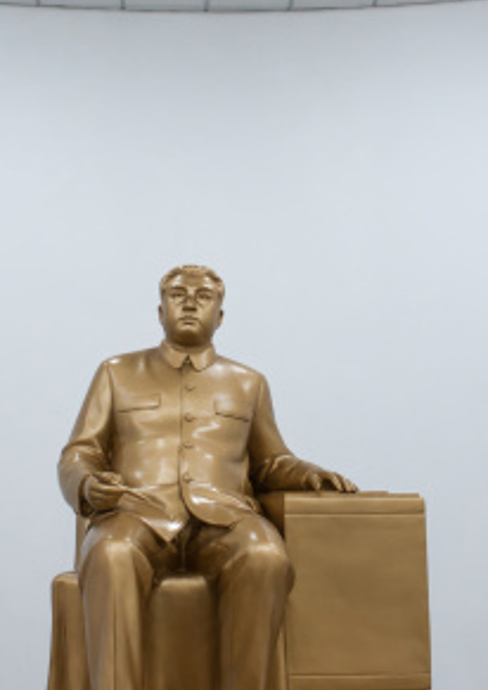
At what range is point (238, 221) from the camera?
668cm

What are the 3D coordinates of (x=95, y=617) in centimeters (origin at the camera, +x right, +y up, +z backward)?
(-40, -73, -331)

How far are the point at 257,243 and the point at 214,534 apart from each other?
3259 mm

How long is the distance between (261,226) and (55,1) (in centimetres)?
172

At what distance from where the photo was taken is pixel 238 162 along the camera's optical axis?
6.75 metres

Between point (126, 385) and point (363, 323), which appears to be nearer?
point (126, 385)

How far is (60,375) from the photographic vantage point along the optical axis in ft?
21.2

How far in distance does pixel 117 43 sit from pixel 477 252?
230cm

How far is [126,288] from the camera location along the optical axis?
6.59 meters

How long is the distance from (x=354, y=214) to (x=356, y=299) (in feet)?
1.55

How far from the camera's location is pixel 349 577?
3.63 m

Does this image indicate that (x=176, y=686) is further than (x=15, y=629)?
No

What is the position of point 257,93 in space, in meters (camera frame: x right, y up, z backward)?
(0.07, 1.40, -6.84)

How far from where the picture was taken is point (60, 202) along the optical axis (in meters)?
6.61

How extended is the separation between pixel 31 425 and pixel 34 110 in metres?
1.74

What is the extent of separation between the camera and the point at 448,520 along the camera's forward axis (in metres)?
6.40

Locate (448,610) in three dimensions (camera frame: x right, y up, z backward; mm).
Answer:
(1041, -1353, -6352)

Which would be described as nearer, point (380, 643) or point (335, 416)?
point (380, 643)

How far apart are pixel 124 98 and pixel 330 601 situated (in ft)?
12.8

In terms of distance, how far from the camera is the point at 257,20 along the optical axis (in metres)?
6.95

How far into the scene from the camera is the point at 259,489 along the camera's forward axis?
411 centimetres
